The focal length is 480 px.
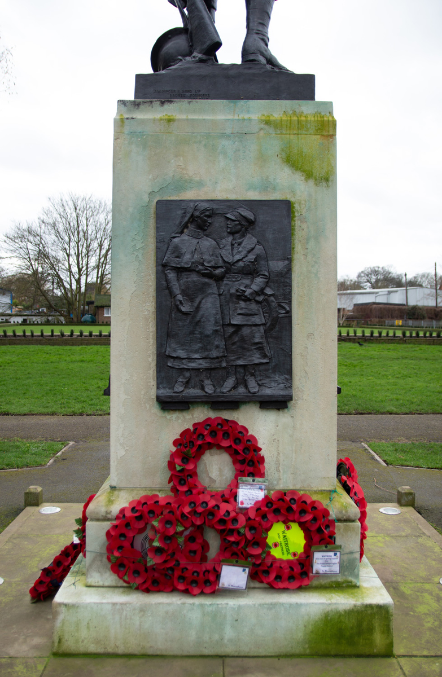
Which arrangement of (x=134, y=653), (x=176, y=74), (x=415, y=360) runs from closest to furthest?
(x=134, y=653)
(x=176, y=74)
(x=415, y=360)

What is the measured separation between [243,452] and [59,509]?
2543mm

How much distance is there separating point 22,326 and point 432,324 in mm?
41050

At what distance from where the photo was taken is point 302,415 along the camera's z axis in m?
2.84

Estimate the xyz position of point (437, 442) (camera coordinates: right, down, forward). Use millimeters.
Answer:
(3293, 1574, 7336)

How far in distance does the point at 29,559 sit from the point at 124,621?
1383 mm

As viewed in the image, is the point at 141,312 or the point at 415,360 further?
the point at 415,360

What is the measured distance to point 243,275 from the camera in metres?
2.78

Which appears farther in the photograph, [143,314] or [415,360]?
[415,360]

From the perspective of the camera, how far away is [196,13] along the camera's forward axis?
3113 mm

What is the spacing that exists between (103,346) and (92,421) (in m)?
15.1

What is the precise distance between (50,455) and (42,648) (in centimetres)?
410

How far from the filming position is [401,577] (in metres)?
3.26

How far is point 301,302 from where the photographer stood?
2.83 m

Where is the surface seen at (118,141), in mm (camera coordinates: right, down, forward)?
(-592, -1134, 2783)

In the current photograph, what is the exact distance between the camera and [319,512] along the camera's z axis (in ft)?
8.62

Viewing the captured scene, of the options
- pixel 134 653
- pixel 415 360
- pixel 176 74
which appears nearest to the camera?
pixel 134 653

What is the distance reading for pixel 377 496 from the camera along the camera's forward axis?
16.1 ft

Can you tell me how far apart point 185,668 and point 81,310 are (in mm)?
46169

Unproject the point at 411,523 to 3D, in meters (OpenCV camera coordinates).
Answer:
(1.63, 1.59, 4.15)

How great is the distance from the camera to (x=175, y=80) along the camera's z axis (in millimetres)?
2930

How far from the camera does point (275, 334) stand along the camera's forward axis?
9.22 ft

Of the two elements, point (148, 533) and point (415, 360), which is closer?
point (148, 533)
